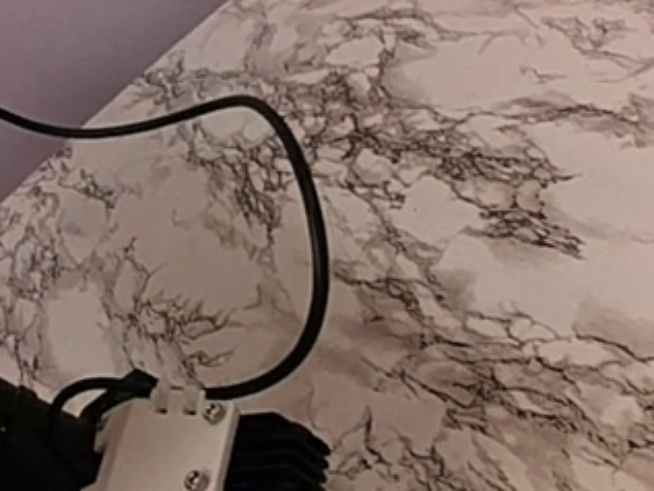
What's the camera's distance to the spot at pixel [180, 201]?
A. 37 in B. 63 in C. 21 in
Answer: C
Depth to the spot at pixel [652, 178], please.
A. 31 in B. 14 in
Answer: B
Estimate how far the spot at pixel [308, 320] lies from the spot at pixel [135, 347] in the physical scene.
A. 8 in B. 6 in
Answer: B
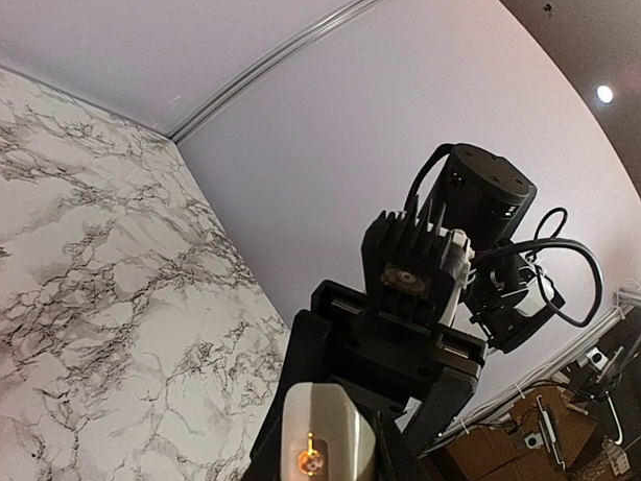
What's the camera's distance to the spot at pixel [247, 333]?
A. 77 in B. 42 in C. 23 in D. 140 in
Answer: C
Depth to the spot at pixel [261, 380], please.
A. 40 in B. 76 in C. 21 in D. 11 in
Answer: C
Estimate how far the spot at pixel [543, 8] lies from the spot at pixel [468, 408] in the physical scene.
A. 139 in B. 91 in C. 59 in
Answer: B
